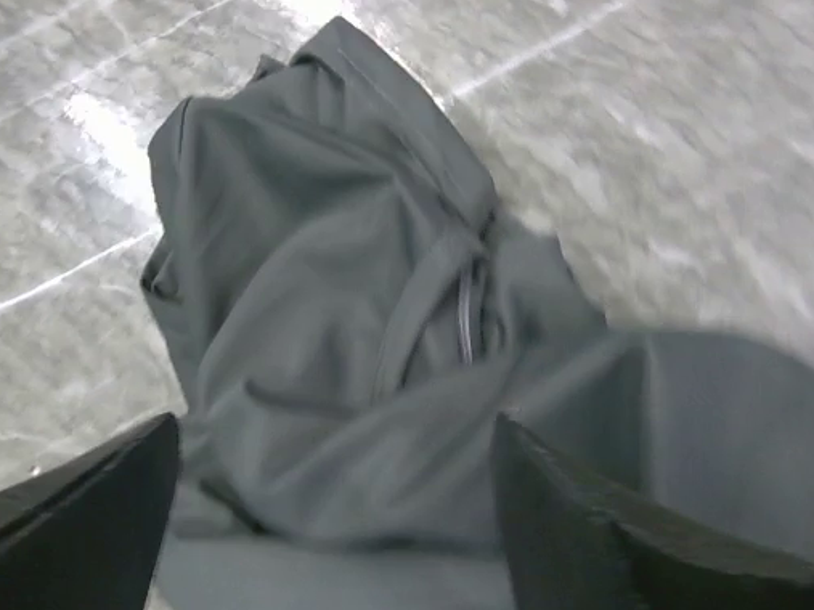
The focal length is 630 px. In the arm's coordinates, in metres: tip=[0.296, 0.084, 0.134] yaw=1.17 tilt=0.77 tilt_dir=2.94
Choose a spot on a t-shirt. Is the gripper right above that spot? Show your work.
T-shirt: at (358, 358)
Going straight down, the gripper lands at: (388, 374)
Offset right in the image ≈ -0.012 m
Offset up in the image ≈ 0.005 m
Image right, in the arm's axes = (cos(yaw), sin(yaw)) = (cos(1.17), sin(1.17)) = (0.390, 0.921)
Image up, in the arm's axes = (-sin(yaw), cos(yaw)) = (-0.921, 0.390)
Move = offset right × image right + offset up × image up = -0.012 × (0.390, 0.921) + 0.005 × (-0.921, 0.390) = (-0.009, -0.009) m
Goal = tip + move = (0.296, 0.084) + (-0.009, -0.009) = (0.287, 0.075) m
Length of the move = √((-0.009)² + (-0.009)²) = 0.013 m
Lined up (within 0.02 m)? 0.013 < 0.02, so yes
